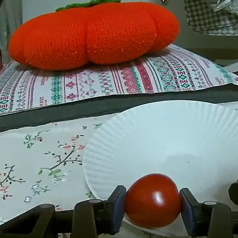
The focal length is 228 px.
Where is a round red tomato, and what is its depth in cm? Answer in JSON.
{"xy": [152, 201], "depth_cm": 13.0}
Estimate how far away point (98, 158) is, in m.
0.223
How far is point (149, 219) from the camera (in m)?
0.129
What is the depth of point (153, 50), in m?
0.404
